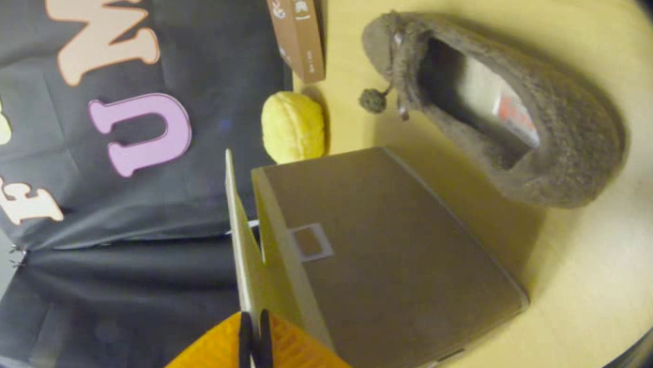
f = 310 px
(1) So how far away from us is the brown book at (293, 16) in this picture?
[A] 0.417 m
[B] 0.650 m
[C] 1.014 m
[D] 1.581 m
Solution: [A]
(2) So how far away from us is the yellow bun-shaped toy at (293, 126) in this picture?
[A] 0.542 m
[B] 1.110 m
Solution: [A]
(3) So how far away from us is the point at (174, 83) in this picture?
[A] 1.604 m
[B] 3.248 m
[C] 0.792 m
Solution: [C]
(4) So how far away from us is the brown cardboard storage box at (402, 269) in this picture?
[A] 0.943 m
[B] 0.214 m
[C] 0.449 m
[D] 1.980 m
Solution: [B]
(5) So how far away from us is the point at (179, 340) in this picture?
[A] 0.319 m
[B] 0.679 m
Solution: [B]
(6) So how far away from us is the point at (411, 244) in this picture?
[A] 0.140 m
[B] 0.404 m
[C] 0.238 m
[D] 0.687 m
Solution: [C]
